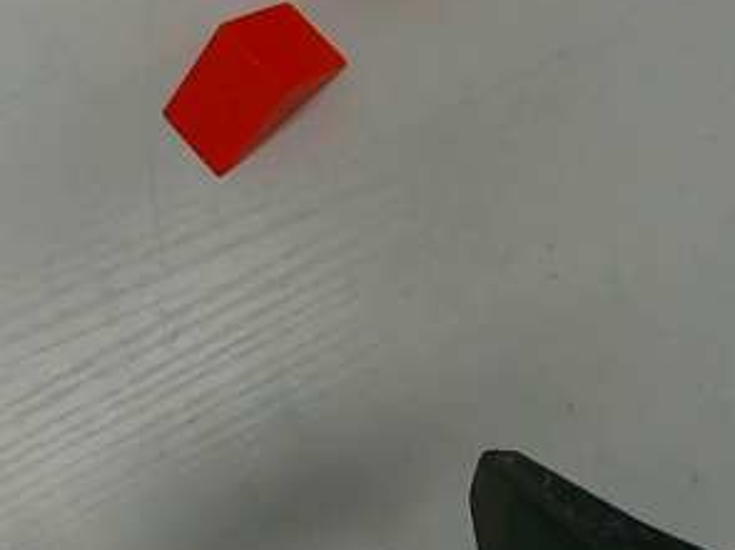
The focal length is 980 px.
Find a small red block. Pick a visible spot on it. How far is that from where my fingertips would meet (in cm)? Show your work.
Where the fingertips would meet: at (193, 469), depth ≈ 14.9 cm
Small red block: at (265, 63), depth ≈ 24.7 cm
Forward = object depth - fingertip depth = 24.7 - 14.9 = 9.8 cm
Right of the fingertips ≈ 1.5 cm
Down from the fingertips ≈ -9.2 cm
Distance = sqrt(forward^2 + right^2 + down^2) = sqrt(9.8^2 + 1.5^2 + (-9.2)^2) = 13.5 cm
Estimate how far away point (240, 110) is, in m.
0.255
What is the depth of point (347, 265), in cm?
26.7
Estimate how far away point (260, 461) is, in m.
0.264
